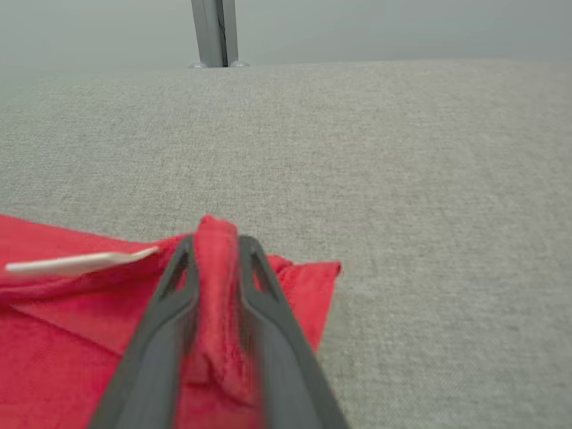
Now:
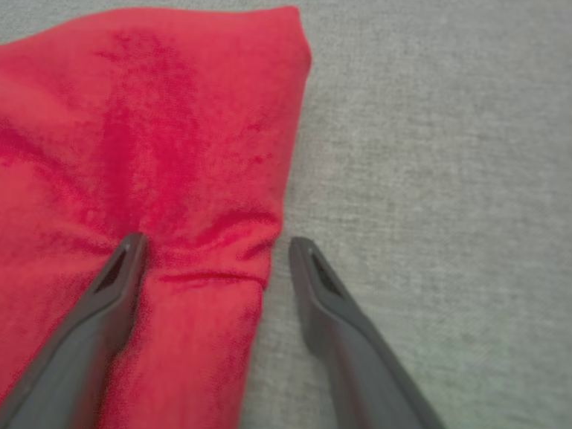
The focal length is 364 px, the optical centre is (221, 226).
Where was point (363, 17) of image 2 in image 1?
[159, 147]
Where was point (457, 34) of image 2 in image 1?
[217, 156]
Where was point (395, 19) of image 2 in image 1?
[180, 147]
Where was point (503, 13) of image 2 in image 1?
[257, 135]
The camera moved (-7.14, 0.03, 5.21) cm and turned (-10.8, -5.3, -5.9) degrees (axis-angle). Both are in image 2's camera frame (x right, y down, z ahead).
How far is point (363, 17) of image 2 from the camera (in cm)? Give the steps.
Match in image 1: (159, 147)
Lens distortion: small
Without the rotation = (159, 147) rotated by (10.8, 5.3, 5.9) degrees = (203, 68)
Disparity in x = 203 - 363 = -160 px
Pixels from centre = 203 - 221 = -18 px
Depth = (focal length × move right - pixels from centre × move ahead) / disparity = (364 × (-7.14) - (-18) × 5.21) / (-160) = (-2598.96 - (-93.78)) / (-160) = -2505.18 / (-160) = 15.7 cm
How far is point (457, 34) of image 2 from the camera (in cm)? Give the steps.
Match in image 1: (217, 156)
Lens distortion: too large to triangulate
Depth ≈ 14.1 cm
